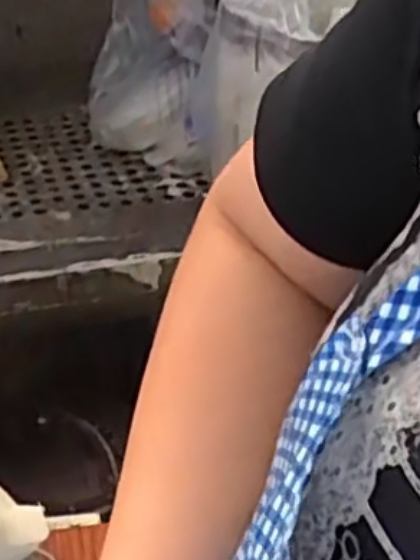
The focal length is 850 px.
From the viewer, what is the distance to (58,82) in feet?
4.010

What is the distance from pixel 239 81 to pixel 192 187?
18.2 cm

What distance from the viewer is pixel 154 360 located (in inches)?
15.17

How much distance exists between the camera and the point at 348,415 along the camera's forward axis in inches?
9.02

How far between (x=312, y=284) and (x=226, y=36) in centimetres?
48.1

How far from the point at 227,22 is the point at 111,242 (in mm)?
233

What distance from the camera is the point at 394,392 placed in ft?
0.720

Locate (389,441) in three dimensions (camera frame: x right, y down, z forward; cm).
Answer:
(4.4, 4.0, 21.5)

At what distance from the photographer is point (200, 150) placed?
36.19 inches

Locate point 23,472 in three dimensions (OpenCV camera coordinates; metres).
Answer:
(-0.253, 0.262, 1.141)

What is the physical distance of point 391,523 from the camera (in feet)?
0.681

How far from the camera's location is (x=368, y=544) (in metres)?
0.212

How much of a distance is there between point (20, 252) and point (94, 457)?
18.80 inches

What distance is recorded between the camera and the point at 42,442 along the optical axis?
117.5 cm

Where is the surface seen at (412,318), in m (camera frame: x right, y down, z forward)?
(0.051, 0.010, 0.221)

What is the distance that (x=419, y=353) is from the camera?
0.218 meters
